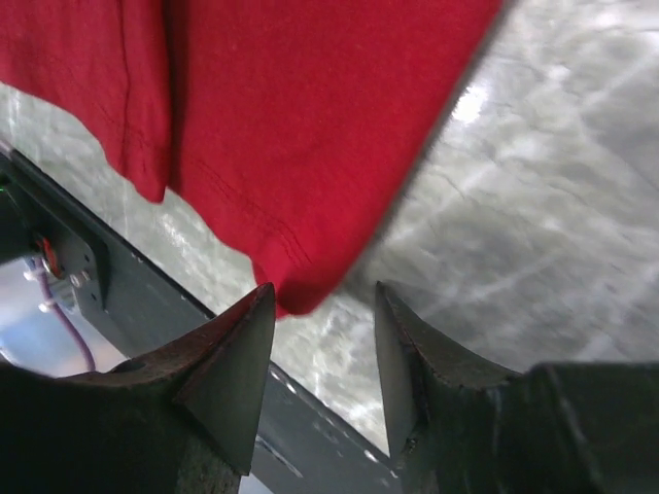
Input: In order to align with the red cloth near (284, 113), should the arm translate left or right?
Output: left
Input: How far in the gripper's pointing direction does the red cloth lie beyond the fingertips? Use centimeters. Leave out the unit.
Output: 4.0
